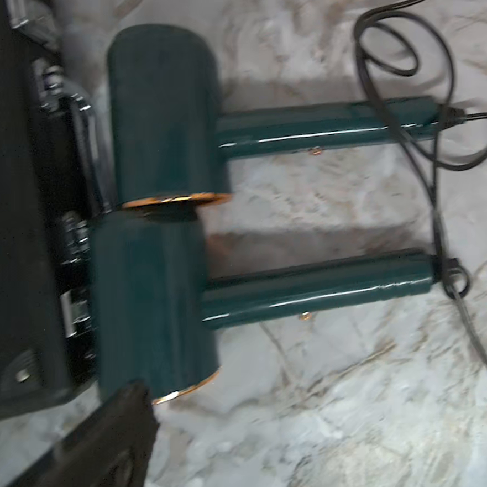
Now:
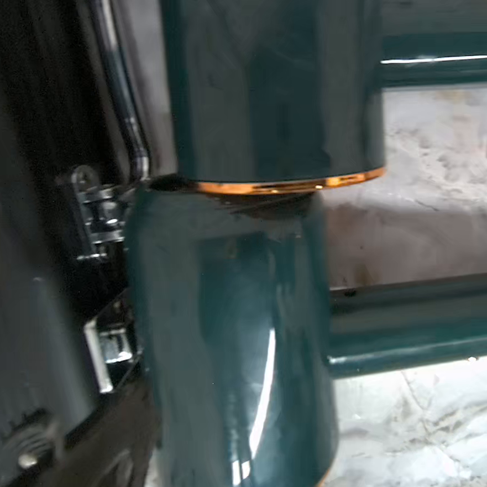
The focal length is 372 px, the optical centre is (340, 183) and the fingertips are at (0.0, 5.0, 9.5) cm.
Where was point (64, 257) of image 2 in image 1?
[55, 257]
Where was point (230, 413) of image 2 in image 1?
[139, 335]
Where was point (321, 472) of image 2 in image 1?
[195, 382]
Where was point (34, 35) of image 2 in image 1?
[53, 150]
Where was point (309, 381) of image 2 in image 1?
[188, 321]
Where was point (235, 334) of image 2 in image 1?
[142, 285]
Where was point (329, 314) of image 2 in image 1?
[203, 283]
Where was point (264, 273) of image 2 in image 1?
[159, 250]
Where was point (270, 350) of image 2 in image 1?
[162, 297]
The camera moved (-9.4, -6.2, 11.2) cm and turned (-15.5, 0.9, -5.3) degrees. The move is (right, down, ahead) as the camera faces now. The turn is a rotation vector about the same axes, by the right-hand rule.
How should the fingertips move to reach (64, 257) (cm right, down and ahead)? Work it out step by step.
Same point in image 1: (55, 257)
Lens distortion: small
With the camera's turn undone = (55, 257) rotated by (15.5, -0.9, 5.3) degrees = (47, 129)
Parallax in y = 129 - 257 = -128 px
Pixels from centre = 129 - 183 = -54 px
Depth = (focal length × move down - pixels from centre × move ahead) / parallax = (372 × (-6.2) - (-54) × 11.2) / (-128) = (-2306.4 - (-604.8)) / (-128) = -1701.6 / (-128) = 13.3 cm
Right of the camera = (x - centre x) × depth / focal length = (64 - 340) × 13.3 / 372 = -9.9 cm
Down from the camera = (y - centre y) × depth / focal length = (257 - 183) × 13.3 / 372 = 2.6 cm
From the fingertips = (right, down, depth) - fingertips = (-9.9, 2.6, 13.3) - (0.0, 5.0, 9.5) = (-9.9, -2.4, 3.8) cm
Would the fingertips close on that exact spot? no
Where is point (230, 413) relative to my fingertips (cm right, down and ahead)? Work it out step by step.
Same point in image 1: (139, 335)
Lens distortion: small
With the camera's turn undone = (139, 335) rotated by (15.5, -0.9, 5.3) degrees = (136, 210)
Parallax in y = 210 - 413 = -203 px
Pixels from centre = 210 - 183 = 27 px
Depth = (focal length × move down - pixels from centre × move ahead) / parallax = (372 × (-6.2) - 27 × 11.2) / (-203) = (-2306.4 - 302.4) / (-203) = -2608.8 / (-203) = 12.9 cm
Right of the camera ≈ -3.8 cm
Down from the camera ≈ 7.4 cm
From the fingertips = (right, down, depth) - fingertips = (-3.8, 7.4, 12.9) - (0.0, 5.0, 9.5) = (-3.8, 2.4, 3.4) cm
Would the fingertips close on that exact spot? no
